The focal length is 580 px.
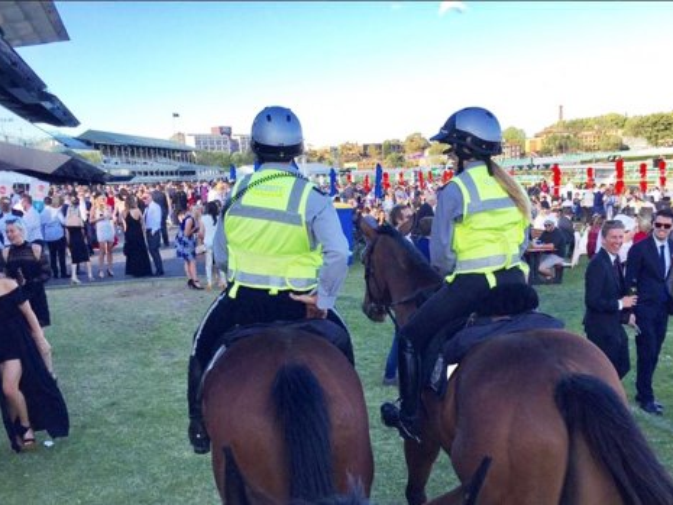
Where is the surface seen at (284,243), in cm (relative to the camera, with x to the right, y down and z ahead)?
(-28, -5, 311)

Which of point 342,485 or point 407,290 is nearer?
point 342,485

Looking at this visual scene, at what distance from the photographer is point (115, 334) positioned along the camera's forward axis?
9.67m

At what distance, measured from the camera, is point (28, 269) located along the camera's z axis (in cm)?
732

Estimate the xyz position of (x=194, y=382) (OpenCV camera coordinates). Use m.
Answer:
(-0.79, 0.72, 3.27)

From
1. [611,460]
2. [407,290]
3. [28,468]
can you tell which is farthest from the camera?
[28,468]

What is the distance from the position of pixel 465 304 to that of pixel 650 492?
1.38 meters

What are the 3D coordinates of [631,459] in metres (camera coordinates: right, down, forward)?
(1.11, 0.78, 2.16)

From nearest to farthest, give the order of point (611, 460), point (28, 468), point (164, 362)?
1. point (611, 460)
2. point (28, 468)
3. point (164, 362)

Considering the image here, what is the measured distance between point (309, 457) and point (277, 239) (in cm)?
118

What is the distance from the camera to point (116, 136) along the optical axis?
80.9m

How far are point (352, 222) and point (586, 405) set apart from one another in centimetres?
1453

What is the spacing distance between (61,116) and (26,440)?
53.1m

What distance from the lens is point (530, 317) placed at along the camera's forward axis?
3022 mm

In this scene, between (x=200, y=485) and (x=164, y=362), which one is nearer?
(x=200, y=485)

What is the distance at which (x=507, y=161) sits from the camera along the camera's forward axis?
168 ft

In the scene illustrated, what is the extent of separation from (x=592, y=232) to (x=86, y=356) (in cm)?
977

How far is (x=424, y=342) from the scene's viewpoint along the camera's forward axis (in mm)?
3396

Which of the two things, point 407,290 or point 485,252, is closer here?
point 485,252

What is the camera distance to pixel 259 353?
278 centimetres

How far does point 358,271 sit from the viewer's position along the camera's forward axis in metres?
14.7

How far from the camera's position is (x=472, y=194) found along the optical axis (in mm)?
3193

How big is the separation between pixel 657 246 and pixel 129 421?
19.1ft
